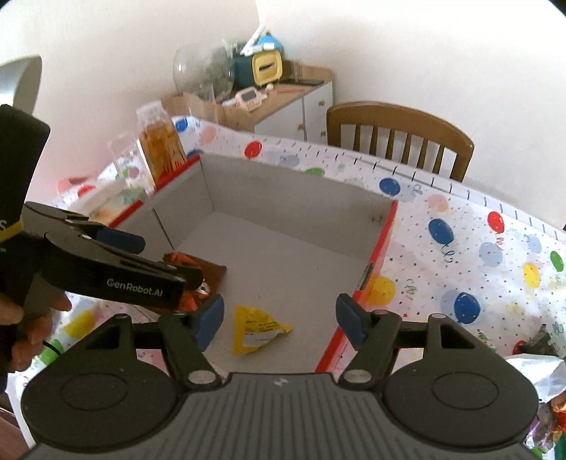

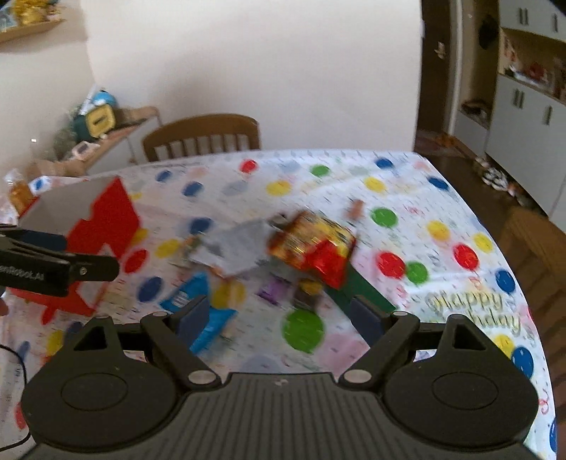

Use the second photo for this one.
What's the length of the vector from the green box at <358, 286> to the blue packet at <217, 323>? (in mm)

160 millimeters

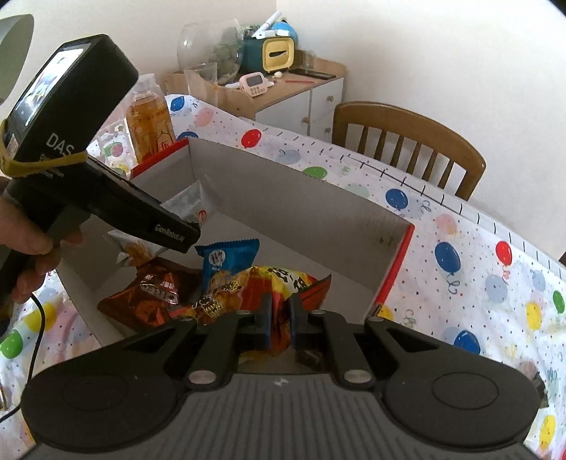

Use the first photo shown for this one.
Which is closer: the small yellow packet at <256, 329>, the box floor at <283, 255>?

the small yellow packet

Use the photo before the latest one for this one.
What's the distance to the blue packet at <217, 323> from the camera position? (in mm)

253 millimeters

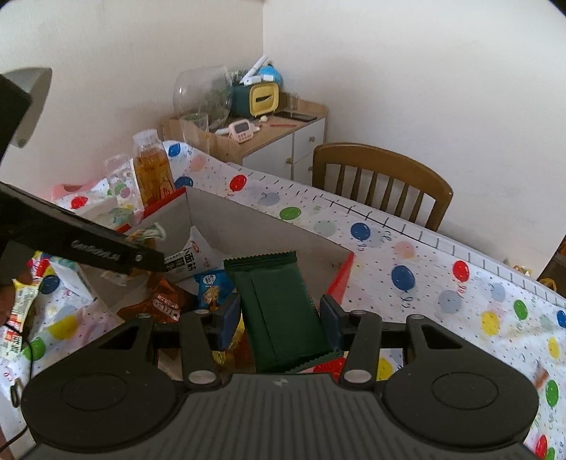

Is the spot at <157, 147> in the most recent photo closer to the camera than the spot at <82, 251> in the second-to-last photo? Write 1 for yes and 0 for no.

0

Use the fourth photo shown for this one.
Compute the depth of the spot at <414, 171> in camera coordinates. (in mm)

678 millimeters

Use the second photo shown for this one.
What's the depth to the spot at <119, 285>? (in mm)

330 millimeters

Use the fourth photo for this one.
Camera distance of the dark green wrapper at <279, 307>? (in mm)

132 millimeters

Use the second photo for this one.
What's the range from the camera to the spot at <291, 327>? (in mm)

270 millimeters

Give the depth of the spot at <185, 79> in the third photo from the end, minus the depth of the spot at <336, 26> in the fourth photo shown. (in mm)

209 millimeters

